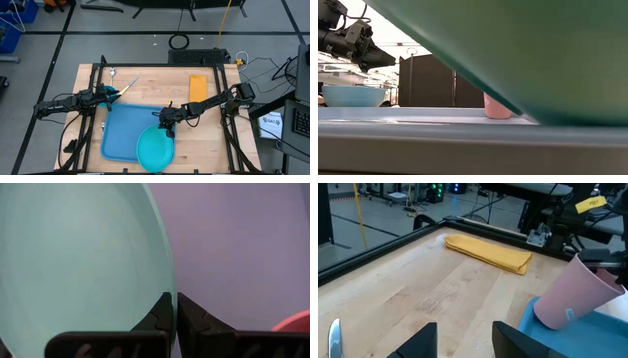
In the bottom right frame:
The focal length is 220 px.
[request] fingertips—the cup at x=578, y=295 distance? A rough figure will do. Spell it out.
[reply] Eleven inches.
